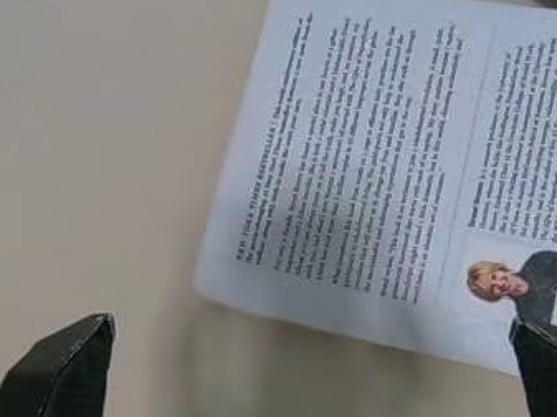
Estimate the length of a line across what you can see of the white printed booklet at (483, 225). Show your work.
Actual span: about 13.6 cm
Endpoints: (463, 361), (518, 6)
Span in pixels = sqrt((518 - 463)^2 + (361 - 6)^2) = 359 px
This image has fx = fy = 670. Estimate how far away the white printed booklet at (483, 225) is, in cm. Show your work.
Depth = focal length * actual span / span in pixels = 670 * 13.6 / 359 = 25.4 cm
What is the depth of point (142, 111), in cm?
28.2
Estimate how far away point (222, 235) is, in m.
0.264
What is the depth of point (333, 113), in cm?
26.0
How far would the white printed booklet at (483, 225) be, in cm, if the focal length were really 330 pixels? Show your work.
Depth = focal length * actual span / span in pixels = 330 * 13.6 / 359 = 12.5 cm
